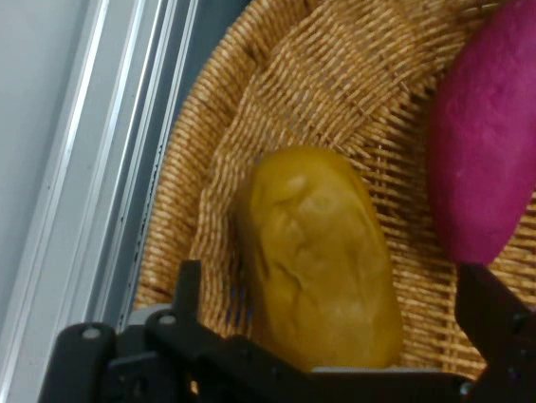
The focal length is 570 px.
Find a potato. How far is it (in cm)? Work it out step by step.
Position in the image: (315, 253)
Opposite edges: (246, 270), (387, 250)
Size in the image = √((387 − 246)² + (270 − 250)²) = 142 px
Physical size ≈ 5.1 cm
Depth = focal length × physical size / size in the image = 570 × 5.1 / 142 = 20.5 cm
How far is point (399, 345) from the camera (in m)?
0.202
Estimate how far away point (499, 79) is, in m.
0.205
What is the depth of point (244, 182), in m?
0.222
